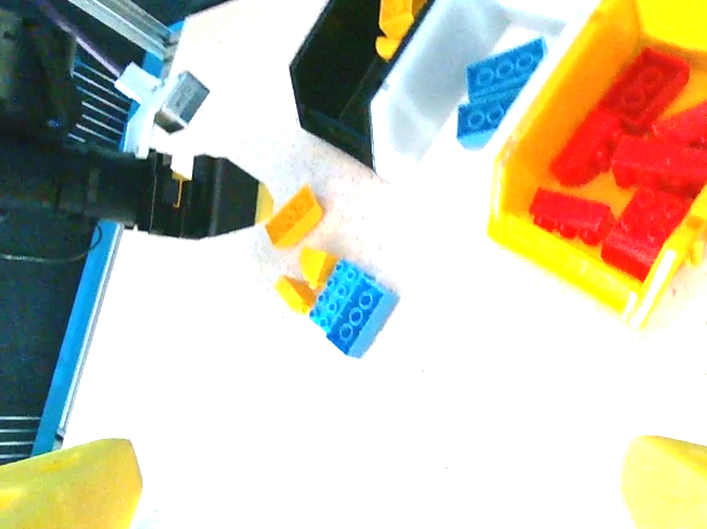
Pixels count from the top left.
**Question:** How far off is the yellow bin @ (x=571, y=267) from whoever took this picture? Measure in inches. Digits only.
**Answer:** 12.1

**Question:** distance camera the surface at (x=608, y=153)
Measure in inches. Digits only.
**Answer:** 12.8

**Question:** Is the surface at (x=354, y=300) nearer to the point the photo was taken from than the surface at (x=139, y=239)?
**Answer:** yes

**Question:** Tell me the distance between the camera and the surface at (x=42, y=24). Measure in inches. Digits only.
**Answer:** 12.4

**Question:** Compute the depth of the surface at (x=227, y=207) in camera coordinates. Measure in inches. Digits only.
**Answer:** 14.5

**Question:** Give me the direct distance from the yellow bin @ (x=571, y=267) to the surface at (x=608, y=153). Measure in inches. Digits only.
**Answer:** 3.3

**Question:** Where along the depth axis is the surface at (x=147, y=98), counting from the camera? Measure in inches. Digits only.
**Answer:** 15.1

